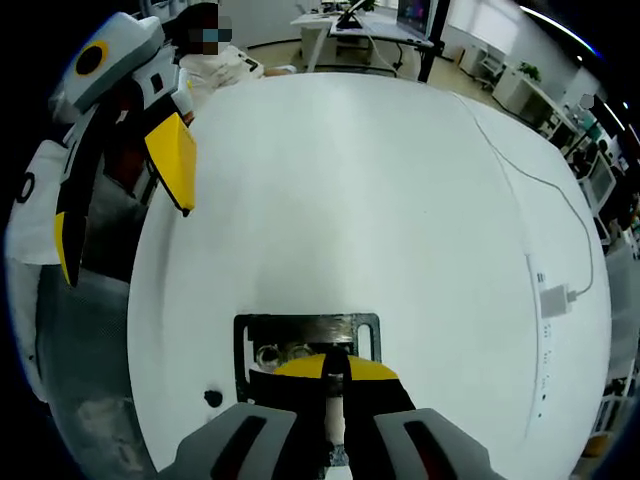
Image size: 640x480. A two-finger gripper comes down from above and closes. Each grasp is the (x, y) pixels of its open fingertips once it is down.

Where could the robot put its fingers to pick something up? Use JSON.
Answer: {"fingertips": [[202, 380], [226, 414]]}

